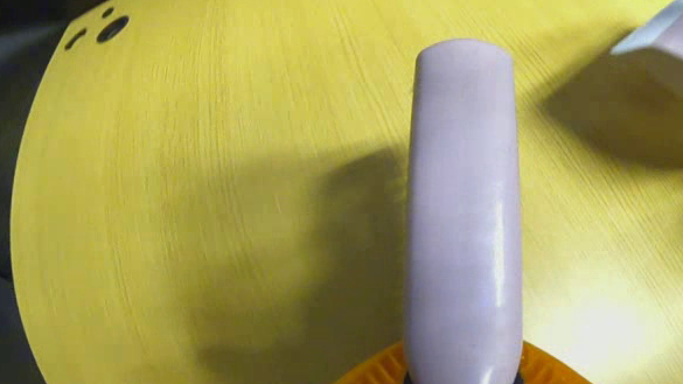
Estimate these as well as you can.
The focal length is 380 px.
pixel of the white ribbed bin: not found
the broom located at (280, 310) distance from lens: not in this picture
